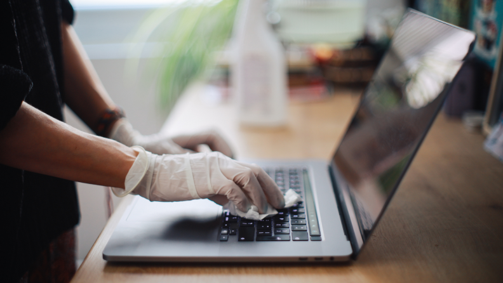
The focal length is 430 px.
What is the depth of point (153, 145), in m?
0.579
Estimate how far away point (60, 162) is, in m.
0.405
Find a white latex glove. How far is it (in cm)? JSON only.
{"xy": [201, 181], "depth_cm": 44.5}
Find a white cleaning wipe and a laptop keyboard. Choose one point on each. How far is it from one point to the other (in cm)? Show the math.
White cleaning wipe: at (270, 209), depth ~ 45.0 cm
Laptop keyboard: at (284, 219), depth ~ 43.7 cm
Gap across the image ~ 1.5 cm
Depth gap = 45.0 - 43.7 = 1.3 cm
Straight-line distance = sqrt(gap across the image**2 + depth gap**2) = sqrt(1.5**2 + 1.3**2) = 2.0 cm
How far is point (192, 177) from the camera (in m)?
0.448
